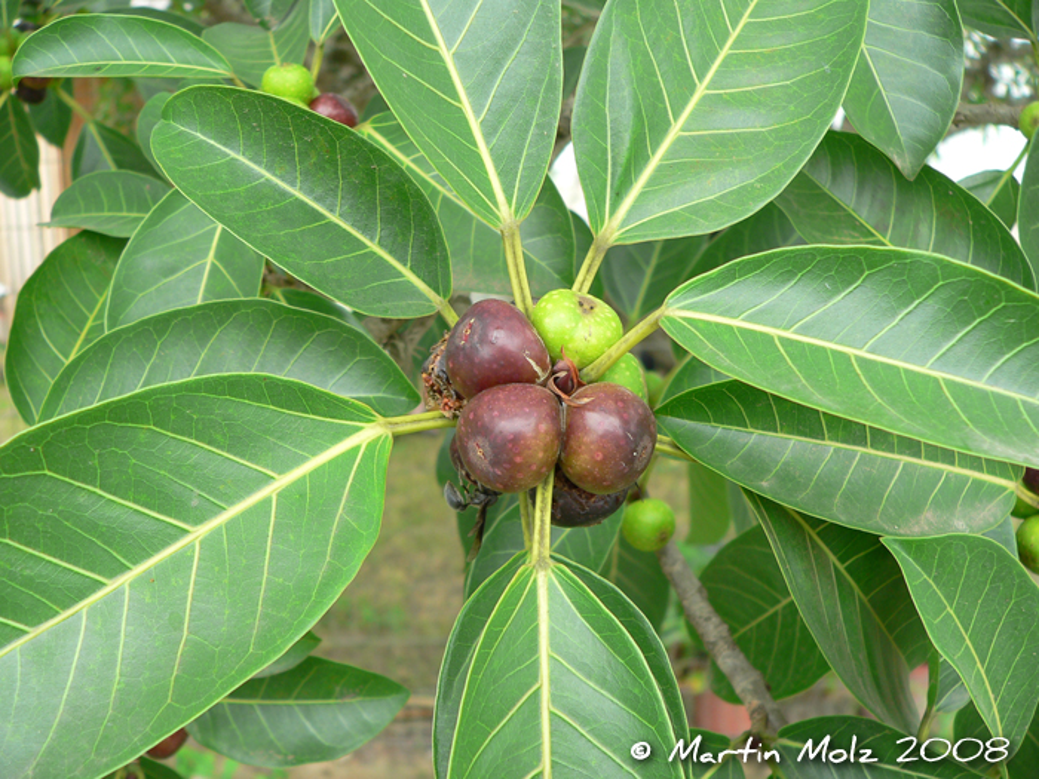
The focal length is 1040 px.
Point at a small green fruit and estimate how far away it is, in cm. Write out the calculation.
Location: (576, 325)
Opposite edges: (533, 310), (618, 340)
Size in the image = √((618 − 533)² + (340 − 310)²) = 90 px
Real size ≈ 1.7 cm
Distance = focal length × real size ÷ size in the image = 1040 × 1.7 ÷ 90 = 19.6 cm
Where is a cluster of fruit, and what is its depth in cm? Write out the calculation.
Location: (542, 405)
Opposite edges: (462, 319), (622, 503)
Size in the image = √((622 − 462)² + (503 − 319)²) = 244 px
Real size ≈ 4.3 cm
Distance = focal length × real size ÷ size in the image = 1040 × 4.3 ÷ 244 = 18.3 cm
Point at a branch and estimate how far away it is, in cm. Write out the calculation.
Location: (722, 643)
Opposite edges: (662, 549), (775, 729)
Size in the image = √((775 − 662)² + (729 − 549)²) = 213 px
Real size ≈ 5.3 cm
Distance = focal length × real size ÷ size in the image = 1040 × 5.3 ÷ 213 = 25.9 cm
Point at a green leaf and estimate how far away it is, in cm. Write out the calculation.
Location: (233, 352)
Opposite edges: (61, 373), (388, 355)
Size in the image = √((388 − 61)² + (373 − 355)²) = 327 px
Real size ≈ 6.5 cm
Distance = focal length × real size ÷ size in the image = 1040 × 6.5 ÷ 327 = 20.7 cm
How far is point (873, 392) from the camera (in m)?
0.17
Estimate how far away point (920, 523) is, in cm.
19.9
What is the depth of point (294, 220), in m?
0.20
